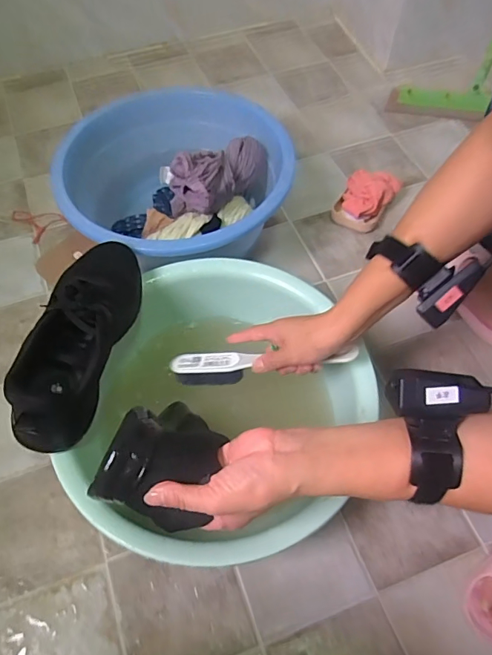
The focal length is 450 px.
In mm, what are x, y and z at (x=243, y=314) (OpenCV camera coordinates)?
(-4, -18, 675)

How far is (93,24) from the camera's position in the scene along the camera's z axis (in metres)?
1.122

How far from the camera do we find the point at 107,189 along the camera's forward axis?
2.730 ft

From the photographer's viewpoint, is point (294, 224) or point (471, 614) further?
point (294, 224)

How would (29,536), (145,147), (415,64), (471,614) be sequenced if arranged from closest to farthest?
(471,614), (29,536), (145,147), (415,64)

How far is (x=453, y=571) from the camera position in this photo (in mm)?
547

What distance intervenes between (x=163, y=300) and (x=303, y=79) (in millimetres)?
782

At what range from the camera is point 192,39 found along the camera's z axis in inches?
47.64

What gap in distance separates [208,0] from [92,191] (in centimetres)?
69.7

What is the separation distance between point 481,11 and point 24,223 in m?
1.111

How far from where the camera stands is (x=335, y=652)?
0.506 m

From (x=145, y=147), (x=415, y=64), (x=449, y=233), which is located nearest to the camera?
(x=449, y=233)

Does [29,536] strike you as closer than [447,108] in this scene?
Yes

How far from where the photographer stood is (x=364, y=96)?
110.3cm

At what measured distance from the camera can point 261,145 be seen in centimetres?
78.9

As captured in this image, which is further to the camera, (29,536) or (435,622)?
(29,536)

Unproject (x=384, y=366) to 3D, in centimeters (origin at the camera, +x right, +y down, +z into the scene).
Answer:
(22.0, 6.4, 72.9)

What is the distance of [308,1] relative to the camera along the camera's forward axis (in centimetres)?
125.9

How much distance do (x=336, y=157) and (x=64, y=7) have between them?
70.6cm

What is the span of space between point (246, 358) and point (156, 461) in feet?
0.700

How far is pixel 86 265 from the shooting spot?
1.918 feet

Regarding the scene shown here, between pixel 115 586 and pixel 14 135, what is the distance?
0.951 meters

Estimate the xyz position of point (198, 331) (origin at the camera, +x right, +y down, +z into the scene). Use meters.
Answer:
(-0.071, 0.007, 0.677)
